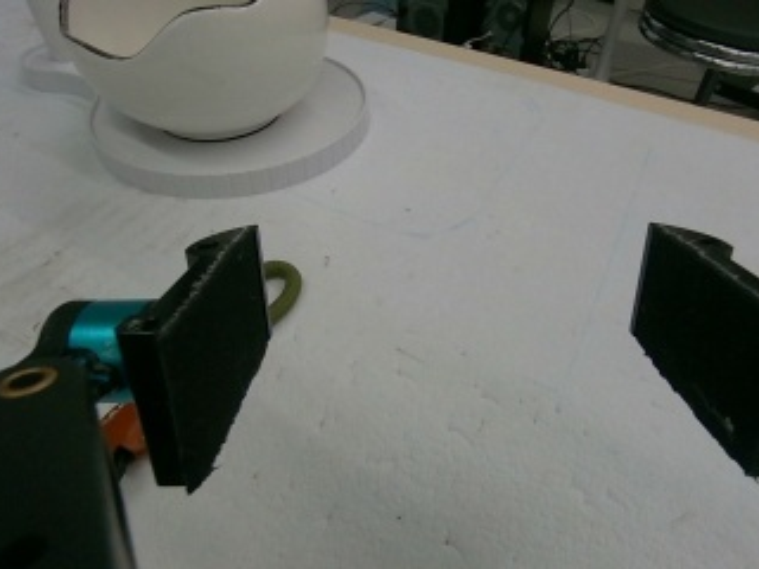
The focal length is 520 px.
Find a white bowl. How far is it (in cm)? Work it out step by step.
Location: (202, 65)
Edges: (79, 69), (319, 69)
Size in pixels = 319 - 79 = 240 px
Physical size ≈ 11.8 cm
Depth = focal length * physical size / size in pixels = 520 * 11.8 / 240 = 25.6 cm
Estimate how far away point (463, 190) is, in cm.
28.6
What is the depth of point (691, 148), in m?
0.325
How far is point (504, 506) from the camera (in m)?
0.168
